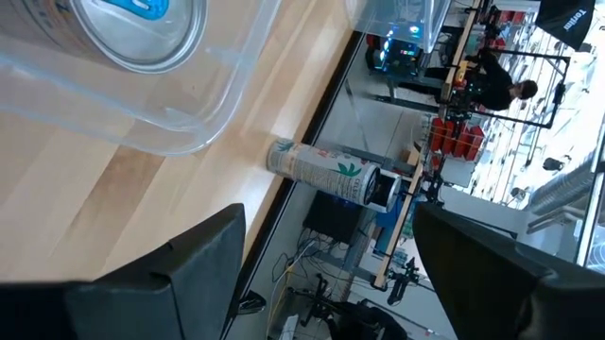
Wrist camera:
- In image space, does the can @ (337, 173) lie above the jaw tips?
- yes
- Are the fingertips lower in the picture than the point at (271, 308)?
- no
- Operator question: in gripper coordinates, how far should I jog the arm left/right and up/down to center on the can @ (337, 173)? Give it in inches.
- right: 1.4 inches, down: 3.7 inches
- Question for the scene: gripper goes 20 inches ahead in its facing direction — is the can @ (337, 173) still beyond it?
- no
